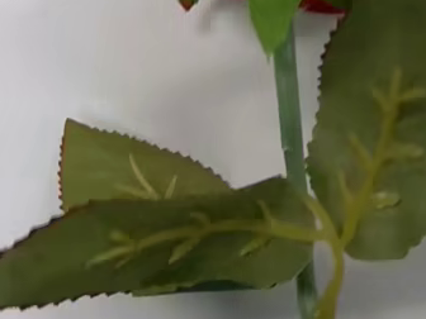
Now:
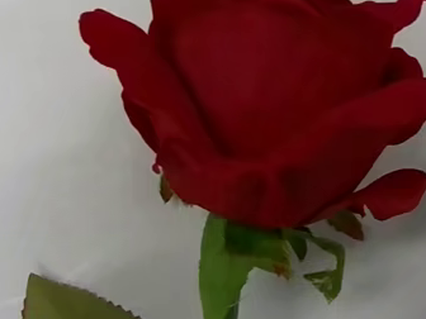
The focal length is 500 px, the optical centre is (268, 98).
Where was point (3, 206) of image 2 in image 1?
out of view
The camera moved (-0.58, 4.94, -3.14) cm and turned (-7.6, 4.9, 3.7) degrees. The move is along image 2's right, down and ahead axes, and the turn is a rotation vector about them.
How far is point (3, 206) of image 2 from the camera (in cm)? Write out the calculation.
Match in image 1: out of view, so can't triangulate
Depth by eye ~ 16.1 cm
